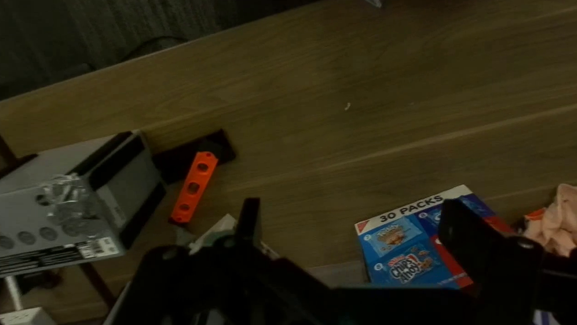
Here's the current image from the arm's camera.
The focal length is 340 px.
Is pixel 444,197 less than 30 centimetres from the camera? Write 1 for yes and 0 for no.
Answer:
0
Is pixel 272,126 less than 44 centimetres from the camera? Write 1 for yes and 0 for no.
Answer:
0
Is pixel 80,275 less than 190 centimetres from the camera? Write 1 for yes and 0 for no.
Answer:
1
